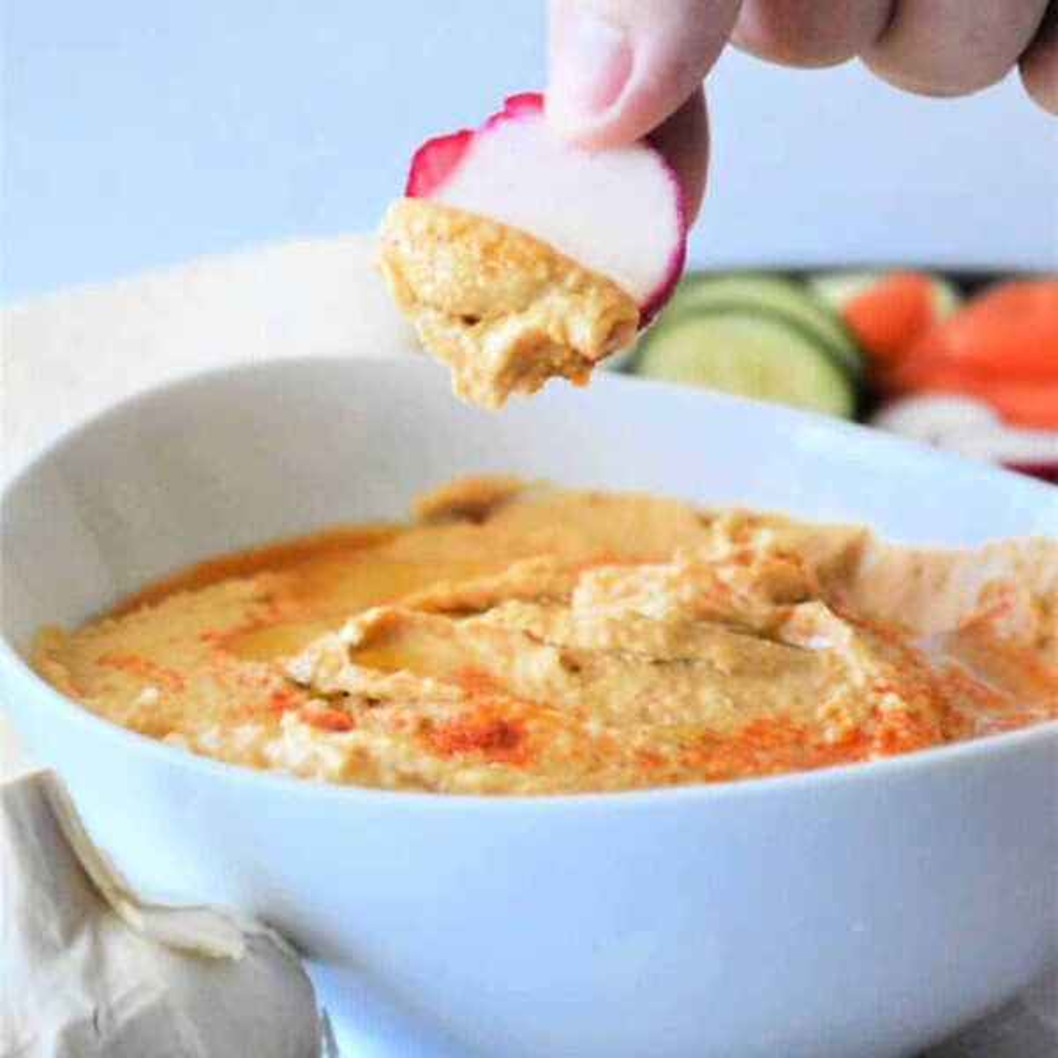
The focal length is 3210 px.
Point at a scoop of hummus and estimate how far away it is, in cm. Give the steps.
Pixel: (499, 300)
Edge pixels: (379, 240), (607, 355)
Size in pixels = √((607 - 379)² + (355 - 240)²) = 255 px
Actual size ≈ 3.1 cm
Distance from the camera = focal length · actual size / size in pixels = 3210 · 3.1 / 255 = 39.0 cm
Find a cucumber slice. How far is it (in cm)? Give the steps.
Pixel: (750, 360)
Edge pixels: (648, 337), (854, 387)
Size in pixels = √((854 - 648)² + (387 - 337)²) = 212 px
Actual size ≈ 4.3 cm
Distance from the camera = focal length · actual size / size in pixels = 3210 · 4.3 / 212 = 65.1 cm
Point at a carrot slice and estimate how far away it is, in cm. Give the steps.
Pixel: (889, 314)
Edge pixels: (861, 346), (926, 277)
Size in pixels = √((926 - 861)² + (346 - 277)²) = 95 px
Actual size ≈ 2.0 cm
Distance from the camera = focal length · actual size / size in pixels = 3210 · 2.0 / 95 = 67.6 cm
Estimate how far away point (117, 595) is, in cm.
46.0
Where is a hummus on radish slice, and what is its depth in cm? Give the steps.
Pixel: (531, 253)
Edge pixels: (390, 288), (683, 210)
Size in pixels = √((683 - 390)² + (288 - 210)²) = 303 px
Actual size ≈ 3.7 cm
Distance from the camera = focal length · actual size / size in pixels = 3210 · 3.7 / 303 = 39.2 cm
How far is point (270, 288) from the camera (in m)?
0.666
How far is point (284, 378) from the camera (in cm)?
49.5
